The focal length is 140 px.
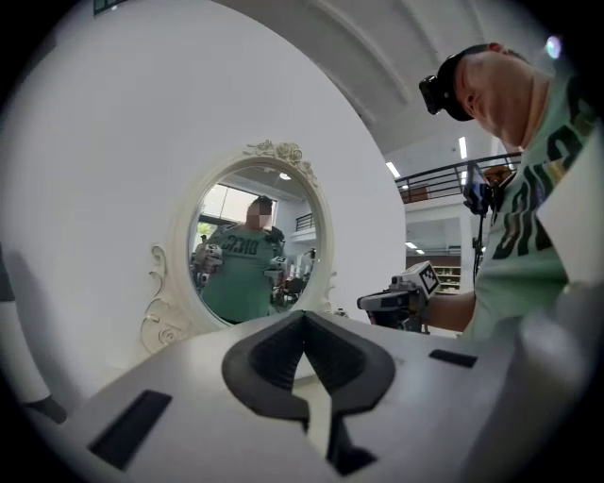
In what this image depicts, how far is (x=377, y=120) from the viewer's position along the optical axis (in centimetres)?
340.4

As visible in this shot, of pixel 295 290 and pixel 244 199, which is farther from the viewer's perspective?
pixel 295 290

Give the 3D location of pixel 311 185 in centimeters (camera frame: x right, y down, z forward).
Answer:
(4.2, -22.0, 53.3)

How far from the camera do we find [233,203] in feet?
1.331

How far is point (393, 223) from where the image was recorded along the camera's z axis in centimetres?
116.7

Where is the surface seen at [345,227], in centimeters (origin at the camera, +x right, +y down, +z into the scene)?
(21.3, -6.5, 66.0)

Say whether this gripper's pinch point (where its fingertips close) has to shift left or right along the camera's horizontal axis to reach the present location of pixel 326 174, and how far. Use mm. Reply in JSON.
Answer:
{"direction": "right", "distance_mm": 104}

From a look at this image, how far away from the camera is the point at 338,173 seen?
0.666 metres

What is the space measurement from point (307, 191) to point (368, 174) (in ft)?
2.134

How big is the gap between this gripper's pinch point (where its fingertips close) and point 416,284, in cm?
26.2

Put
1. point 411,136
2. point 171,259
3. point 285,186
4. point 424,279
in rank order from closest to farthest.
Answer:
point 424,279
point 171,259
point 285,186
point 411,136

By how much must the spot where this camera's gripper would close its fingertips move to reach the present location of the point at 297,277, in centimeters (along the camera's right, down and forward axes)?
(-2.1, 8.4, 41.7)

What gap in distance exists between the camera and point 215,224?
37.4 cm

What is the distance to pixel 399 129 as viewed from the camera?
10.469ft

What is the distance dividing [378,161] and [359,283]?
3.723 feet

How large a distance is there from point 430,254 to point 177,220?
6.927m

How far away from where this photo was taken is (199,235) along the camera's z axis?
1.124 feet

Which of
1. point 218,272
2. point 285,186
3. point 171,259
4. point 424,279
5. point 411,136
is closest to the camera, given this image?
point 424,279

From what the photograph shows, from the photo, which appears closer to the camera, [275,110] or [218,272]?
[218,272]

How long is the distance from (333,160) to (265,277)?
2.070 ft

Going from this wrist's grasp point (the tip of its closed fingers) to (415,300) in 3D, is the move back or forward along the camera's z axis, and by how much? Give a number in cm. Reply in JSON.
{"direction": "forward", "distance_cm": 12.1}

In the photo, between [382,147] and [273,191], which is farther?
[382,147]

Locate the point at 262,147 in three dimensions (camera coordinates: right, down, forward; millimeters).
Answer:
(-126, -311, 412)

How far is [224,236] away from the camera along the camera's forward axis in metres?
0.391

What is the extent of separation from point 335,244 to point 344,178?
0.370m

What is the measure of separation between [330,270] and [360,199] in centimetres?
48.9

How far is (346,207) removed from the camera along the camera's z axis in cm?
68.2
